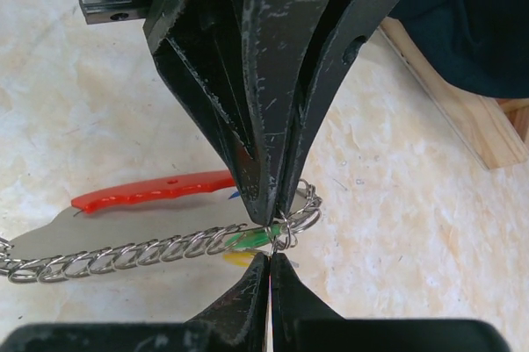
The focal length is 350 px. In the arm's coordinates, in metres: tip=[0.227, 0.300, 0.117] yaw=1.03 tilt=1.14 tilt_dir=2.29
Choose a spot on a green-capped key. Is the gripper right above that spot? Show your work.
Green-capped key: at (250, 238)
Where the gripper would land: (189, 264)
Offset right in the picture: about -0.008 m, after correcting for the viewing angle (in raw pixels, the point is right of the landing spot)
Offset up in the picture: about 0.009 m
Picture right, in the arm's axes = (cos(yaw), sin(yaw)) = (cos(1.03), sin(1.03)) = (0.515, 0.857)
Picture up, in the arm's axes = (-sin(yaw), cos(yaw)) = (-0.857, 0.515)
Move = offset right * picture right + offset up * picture up = -0.008 * (0.515, 0.857) + 0.009 * (-0.857, 0.515) = (-0.012, -0.002) m
Goal = tip + move = (0.227, 0.300) + (-0.012, -0.002) = (0.215, 0.298) m
Distance to move = sqrt((-0.012)^2 + (-0.002)^2) = 0.012 m
Lined up (within 0.02 m)? 0.012 < 0.02, so yes
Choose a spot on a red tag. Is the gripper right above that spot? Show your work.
Red tag: at (159, 188)
Where the gripper would land: (189, 264)
Offset right in the picture: about -0.029 m
Offset up in the picture: about 0.044 m
Picture right, in the arm's axes = (cos(yaw), sin(yaw)) = (cos(1.03), sin(1.03)) = (0.515, 0.857)
Picture up, in the arm's axes = (-sin(yaw), cos(yaw)) = (-0.857, 0.515)
Move = offset right * picture right + offset up * picture up = -0.029 * (0.515, 0.857) + 0.044 * (-0.857, 0.515) = (-0.053, -0.002) m
Goal = tip + move = (0.227, 0.300) + (-0.053, -0.002) = (0.174, 0.298) m
Distance to move = sqrt((-0.053)^2 + (-0.002)^2) = 0.053 m
Lined up (within 0.02 m)? 0.053 >= 0.02, so no
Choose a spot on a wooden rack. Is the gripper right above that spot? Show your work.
Wooden rack: at (448, 97)
Where the gripper would land: (189, 264)
Offset right in the picture: about 0.291 m
Offset up in the picture: about 0.198 m
Picture right, in the arm's axes = (cos(yaw), sin(yaw)) = (cos(1.03), sin(1.03)) = (0.515, 0.857)
Picture up, in the arm's axes = (-sin(yaw), cos(yaw)) = (-0.857, 0.515)
Move = offset right * picture right + offset up * picture up = 0.291 * (0.515, 0.857) + 0.198 * (-0.857, 0.515) = (-0.020, 0.351) m
Goal = tip + move = (0.227, 0.300) + (-0.020, 0.351) = (0.207, 0.651) m
Distance to move = sqrt((-0.020)^2 + 0.351^2) = 0.352 m
Lined up (within 0.02 m)? 0.352 >= 0.02, so no
